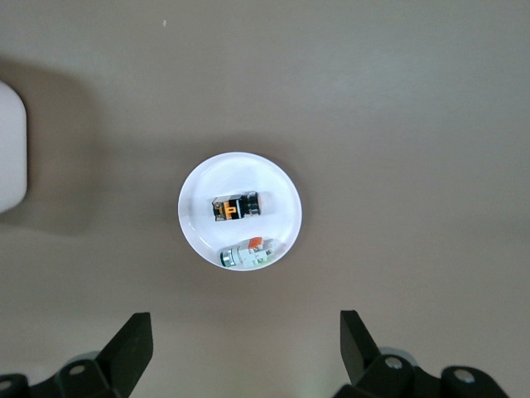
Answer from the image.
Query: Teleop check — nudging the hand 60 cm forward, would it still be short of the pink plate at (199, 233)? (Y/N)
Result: N
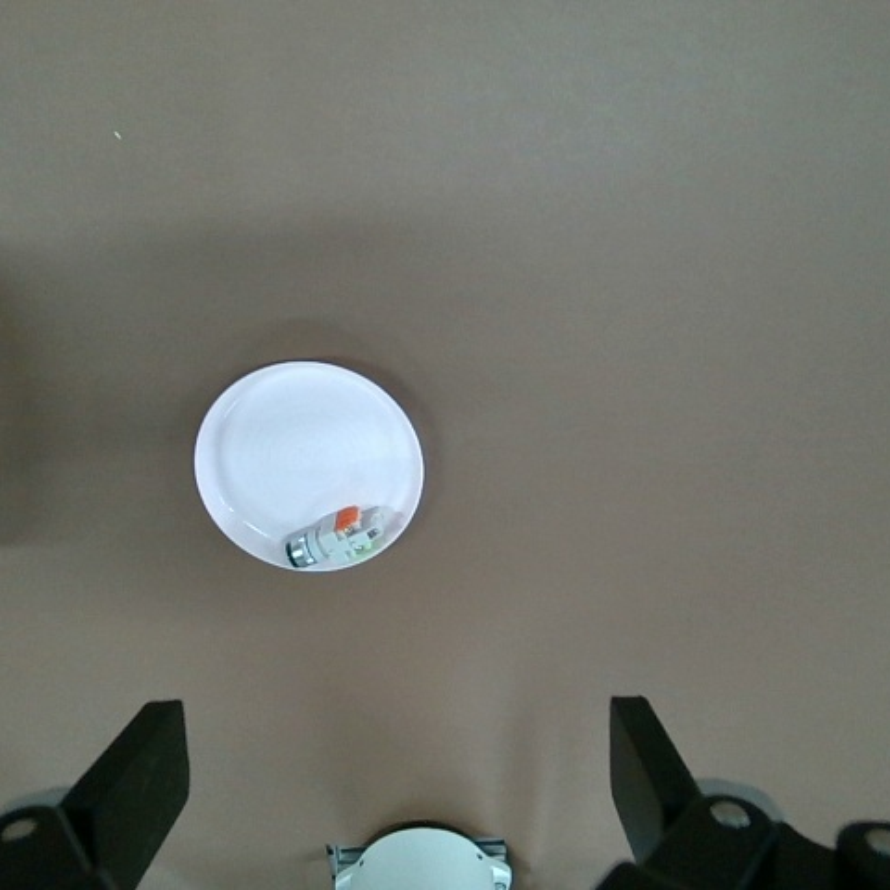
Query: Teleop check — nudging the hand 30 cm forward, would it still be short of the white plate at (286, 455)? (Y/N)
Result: Y
